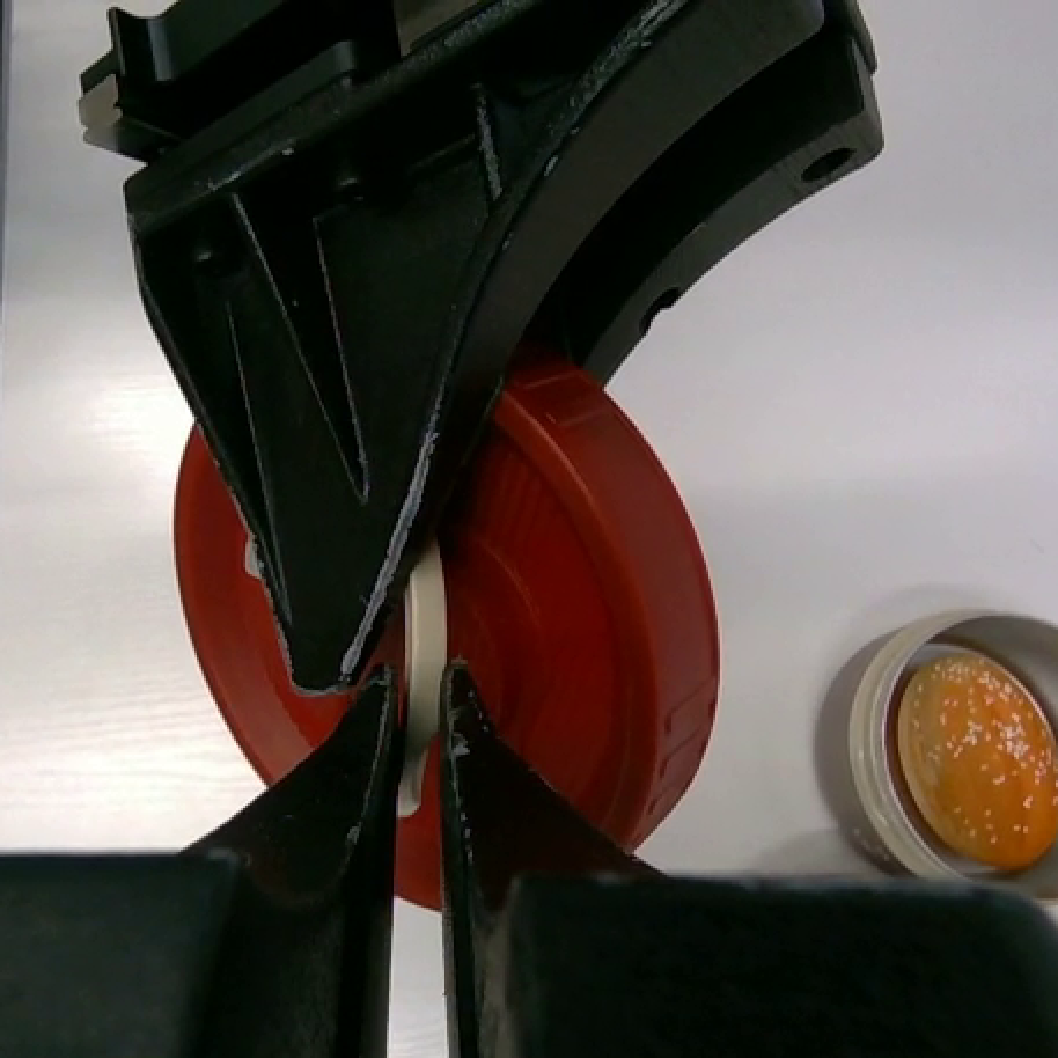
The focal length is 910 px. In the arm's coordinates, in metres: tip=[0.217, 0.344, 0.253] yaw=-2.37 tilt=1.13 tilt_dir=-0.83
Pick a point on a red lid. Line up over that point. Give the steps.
Red lid: at (591, 603)
Going straight down, the gripper lands at: (385, 757)
Error right in the image ≈ 0.025 m
Error up in the image ≈ 0.011 m
Image right, in the arm's axes = (cos(yaw), sin(yaw)) = (cos(-2.37), sin(-2.37)) = (-0.717, -0.697)
Image up, in the arm's axes = (-sin(yaw), cos(yaw)) = (0.697, -0.717)
Move = error right × image right + error up × image up = 0.025 × (-0.717, -0.697) + 0.011 × (0.697, -0.717) = (-0.010, -0.025) m
New position = tip + move = (0.217, 0.344) + (-0.010, -0.025) = (0.207, 0.319) m
Distance to move = √((-0.010)² + (-0.025)²) = 0.027 m
Lined up to begin with (within 0.02 m)? 0.027 ≥ 0.02, so no
